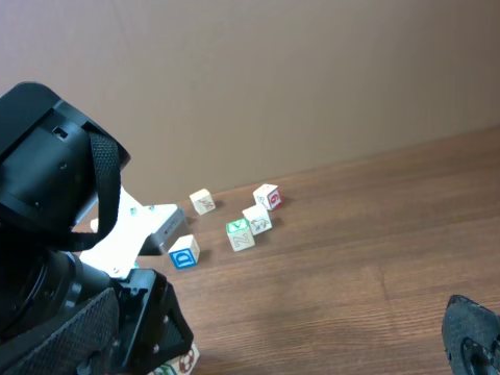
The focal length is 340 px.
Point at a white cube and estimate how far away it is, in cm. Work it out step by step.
Position in the image: (255, 214)
Opposite edges: (252, 206), (263, 231)
Apparent span = √((263 − 252)² + (231 − 206)²) = 27 px
Actual span ≈ 3.9 cm
Depth = focal length × actual span / apparent span = 340 × 3.9 / 27 = 49.1 cm
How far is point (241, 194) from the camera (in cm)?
61.5
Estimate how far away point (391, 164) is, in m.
0.569
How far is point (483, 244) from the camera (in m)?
0.352
